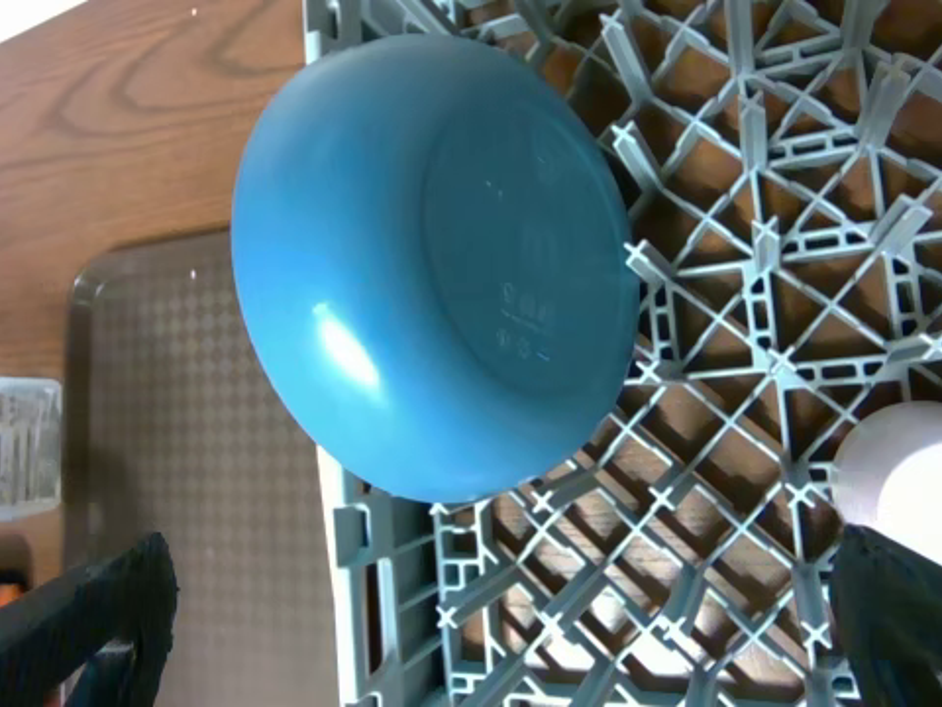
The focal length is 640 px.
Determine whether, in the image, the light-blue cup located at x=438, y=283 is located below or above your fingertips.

Above

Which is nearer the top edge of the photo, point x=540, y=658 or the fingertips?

The fingertips

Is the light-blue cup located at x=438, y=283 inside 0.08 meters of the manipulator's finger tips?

No

